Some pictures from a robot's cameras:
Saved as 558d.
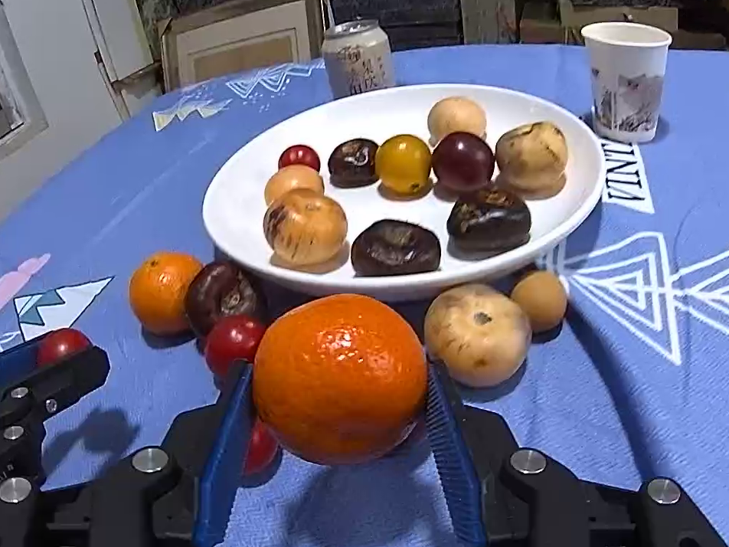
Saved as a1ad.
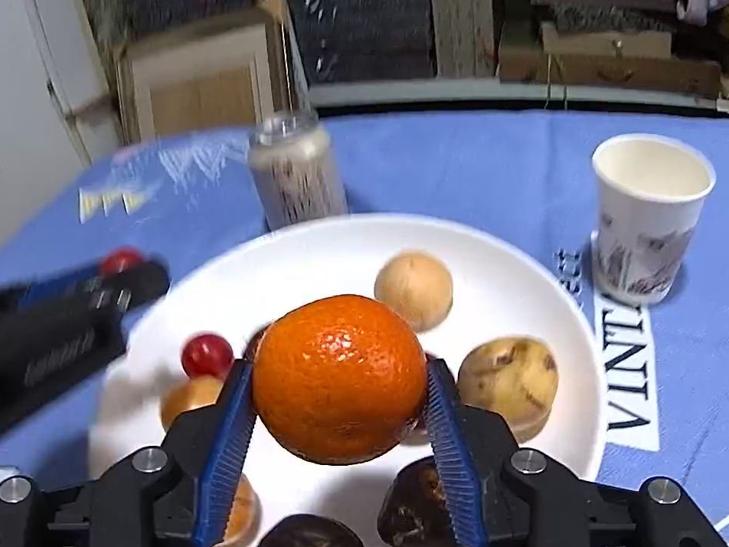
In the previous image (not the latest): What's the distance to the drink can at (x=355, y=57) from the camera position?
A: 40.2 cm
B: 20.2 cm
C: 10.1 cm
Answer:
A: 40.2 cm
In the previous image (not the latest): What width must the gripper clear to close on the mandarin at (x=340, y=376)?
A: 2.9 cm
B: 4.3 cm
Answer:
B: 4.3 cm
